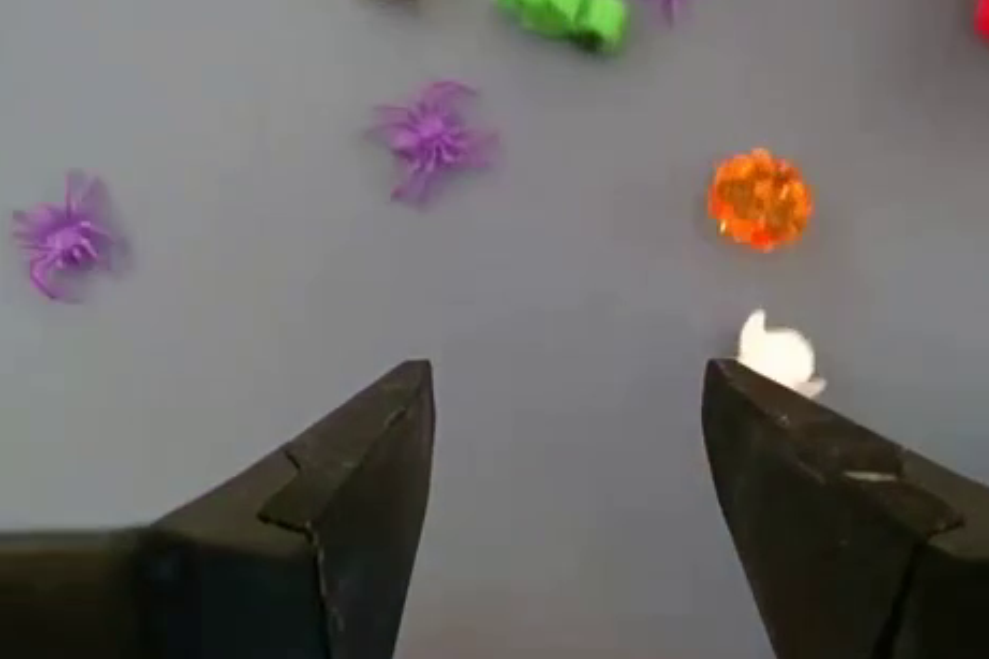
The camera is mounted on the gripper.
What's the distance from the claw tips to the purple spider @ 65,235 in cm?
About 15.0 cm
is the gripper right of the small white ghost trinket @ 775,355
No
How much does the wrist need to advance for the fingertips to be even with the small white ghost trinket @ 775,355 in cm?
About 5.0 cm
